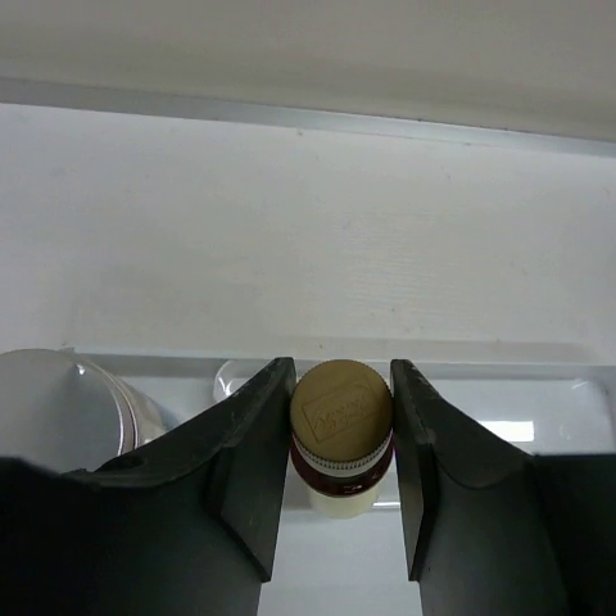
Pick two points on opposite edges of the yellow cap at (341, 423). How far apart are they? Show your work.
True span ≈ 2.8 cm
Edge pixels: (341, 359), (341, 461)
Span in the image = 461 − 359 = 102 px
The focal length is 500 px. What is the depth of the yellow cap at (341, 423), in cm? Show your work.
Depth = focal length × true span ÷ span in the image = 500 × 2.8 ÷ 102 = 13.7 cm
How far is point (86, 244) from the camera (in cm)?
32.1
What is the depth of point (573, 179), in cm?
40.1
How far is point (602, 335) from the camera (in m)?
0.360
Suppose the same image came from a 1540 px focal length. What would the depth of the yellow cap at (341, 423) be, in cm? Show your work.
Depth = focal length × true span ÷ span in the image = 1540 × 2.8 ÷ 102 = 42.3 cm
